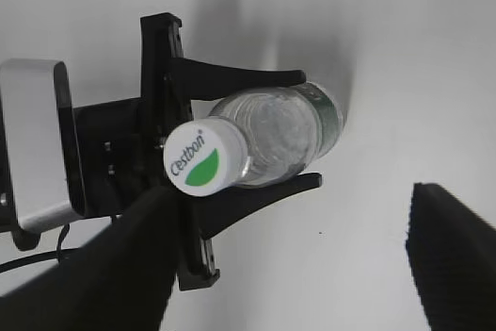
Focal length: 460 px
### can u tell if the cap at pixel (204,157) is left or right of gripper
left

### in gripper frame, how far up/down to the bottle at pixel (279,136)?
down by 33 mm

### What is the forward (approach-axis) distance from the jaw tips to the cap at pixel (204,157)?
about 70 mm

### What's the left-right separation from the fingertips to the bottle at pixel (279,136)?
left by 6 mm

